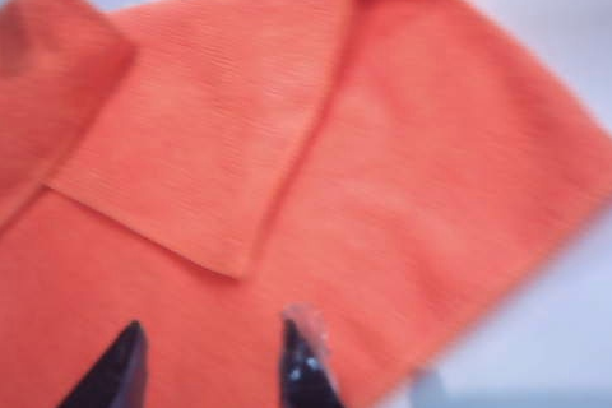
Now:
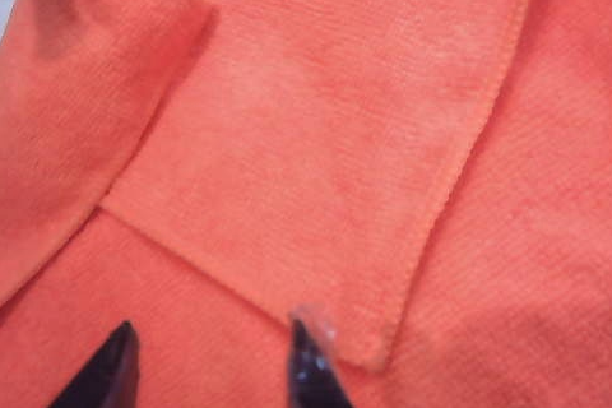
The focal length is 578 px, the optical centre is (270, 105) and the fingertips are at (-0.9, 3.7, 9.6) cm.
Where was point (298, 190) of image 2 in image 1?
[194, 170]
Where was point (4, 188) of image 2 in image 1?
out of view
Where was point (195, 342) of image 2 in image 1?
[120, 276]
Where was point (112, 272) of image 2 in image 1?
[57, 231]
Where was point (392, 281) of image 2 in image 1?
[254, 222]
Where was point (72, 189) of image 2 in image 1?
[25, 171]
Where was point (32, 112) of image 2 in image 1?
out of view
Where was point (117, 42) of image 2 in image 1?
[64, 65]
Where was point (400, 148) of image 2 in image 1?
[261, 141]
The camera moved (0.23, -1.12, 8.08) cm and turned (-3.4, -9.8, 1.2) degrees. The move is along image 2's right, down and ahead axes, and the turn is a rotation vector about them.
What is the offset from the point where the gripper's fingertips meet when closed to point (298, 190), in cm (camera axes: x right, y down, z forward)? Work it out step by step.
In image 1: (194, 170)
Lens distortion: small
Corrected for the turn = (194, 170) rotated by (3.4, 9.8, -1.2) degrees = (294, 136)
Disparity in y = 136 - 190 = -54 px
Pixels from centre = 136 - 105 = 31 px
Depth = (focal length × move down - pixels from centre × move ahead) / disparity = (578 × (-1.12) - 31 × 8.08) / (-54) = (-647.36 - 250.48) / (-54) = -897.84 / (-54) = 16.6 cm
Right of the camera = (x - centre x) × depth / focal length = (298 - 270) × 16.6 / 578 = 0.8 cm
Down from the camera = (y - centre y) × depth / focal length = (190 - 105) × 16.6 / 578 = 2.4 cm
Offset = (right, down, depth) - fingertips = (0.8, 2.4, 16.6) - (-0.9, 3.7, 9.6) = (1.7, -1.3, 7.0) cm
If I closed now, would that point be between the fingertips? no
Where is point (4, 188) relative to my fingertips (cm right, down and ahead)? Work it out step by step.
In image 1: out of view, so can't triangulate
Estimated depth ≈ 18.4 cm
Right of the camera = (x - centre x) × depth / focal length = (4 - 270) × 18.4 / 578 = -8.5 cm
Down from the camera = (y - centre y) × depth / focal length = (188 - 105) × 18.4 / 578 = 2.6 cm
Offset = (right, down, depth) - fingertips = (-8.5, 2.6, 18.4) - (-0.9, 3.7, 9.6) = (-7.6, -1.1, 8.8) cm
If I closed now, would that point be between the fingertips? no
